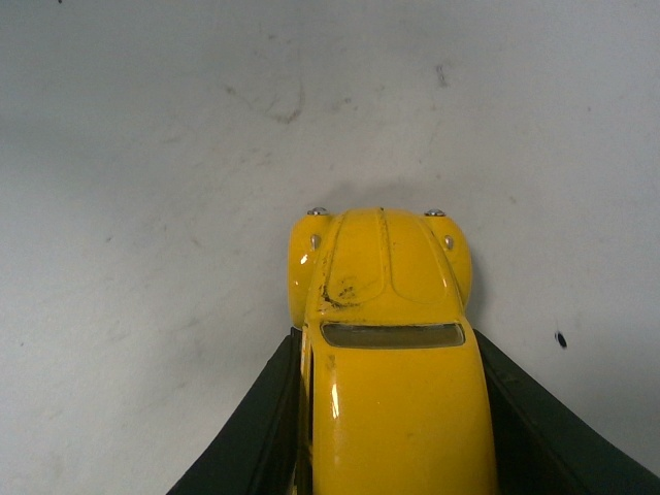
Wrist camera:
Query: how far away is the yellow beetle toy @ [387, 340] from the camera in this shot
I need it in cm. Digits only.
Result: 8.3
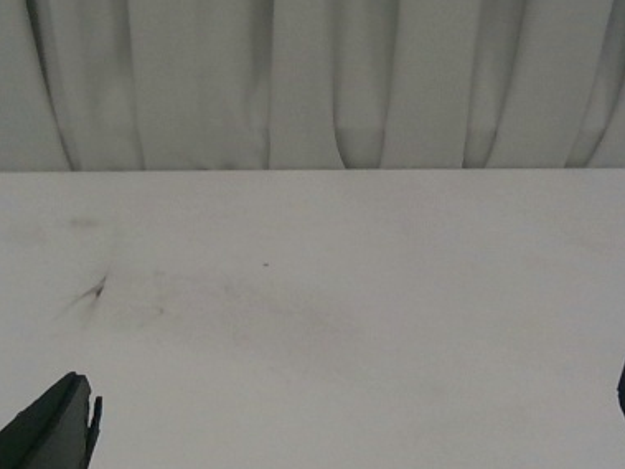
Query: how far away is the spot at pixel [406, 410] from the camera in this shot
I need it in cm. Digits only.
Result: 45.0
